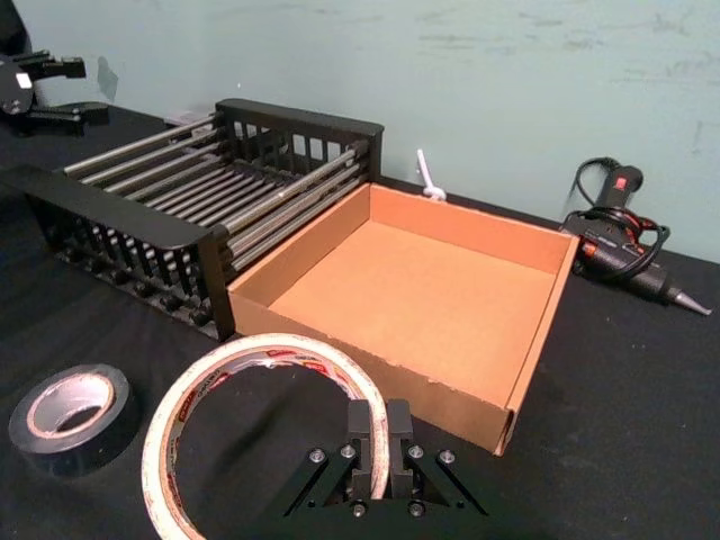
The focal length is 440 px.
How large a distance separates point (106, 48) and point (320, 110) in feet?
1.516

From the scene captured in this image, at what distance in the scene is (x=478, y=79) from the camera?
17.44 inches

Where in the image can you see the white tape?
[181, 411]

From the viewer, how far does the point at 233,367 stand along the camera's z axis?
0.192 m

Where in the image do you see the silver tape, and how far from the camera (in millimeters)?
[71, 411], 262 millimeters

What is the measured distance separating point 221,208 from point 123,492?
300 millimetres

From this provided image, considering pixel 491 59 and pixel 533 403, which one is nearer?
pixel 533 403

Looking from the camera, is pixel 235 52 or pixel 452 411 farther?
pixel 235 52

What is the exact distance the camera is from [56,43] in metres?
0.824

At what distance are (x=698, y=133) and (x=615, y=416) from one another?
268mm

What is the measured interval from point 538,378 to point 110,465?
0.856ft

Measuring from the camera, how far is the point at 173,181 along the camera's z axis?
1.580 ft

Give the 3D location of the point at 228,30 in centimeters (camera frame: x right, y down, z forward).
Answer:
(-17.9, -32.9, 58.8)

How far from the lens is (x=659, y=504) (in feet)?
0.727

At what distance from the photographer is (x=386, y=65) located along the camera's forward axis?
48.8 centimetres

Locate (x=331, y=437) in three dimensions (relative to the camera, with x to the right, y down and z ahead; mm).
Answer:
(-18, 93, 254)

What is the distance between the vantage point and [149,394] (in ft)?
0.920

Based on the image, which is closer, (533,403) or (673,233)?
(533,403)

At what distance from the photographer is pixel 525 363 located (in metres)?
0.249
